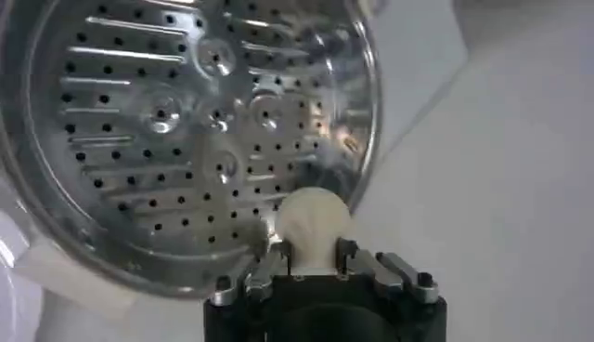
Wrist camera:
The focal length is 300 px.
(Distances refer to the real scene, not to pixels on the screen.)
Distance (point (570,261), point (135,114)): 579 mm
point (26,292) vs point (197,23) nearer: point (197,23)
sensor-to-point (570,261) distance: 426 mm
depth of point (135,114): 256 mm
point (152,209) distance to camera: 275 mm
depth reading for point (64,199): 232 mm
